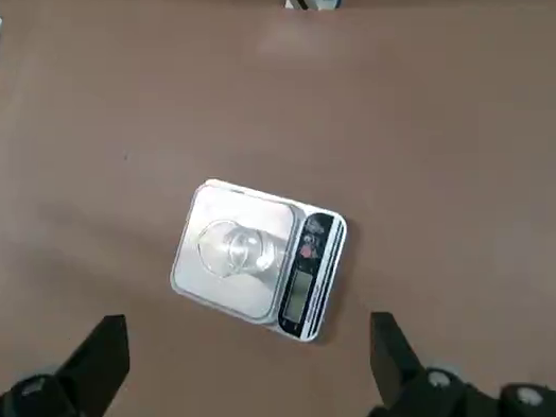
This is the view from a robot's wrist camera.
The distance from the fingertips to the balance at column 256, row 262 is 32 centimeters.
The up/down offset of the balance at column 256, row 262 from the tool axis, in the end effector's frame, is 9 centimeters down.
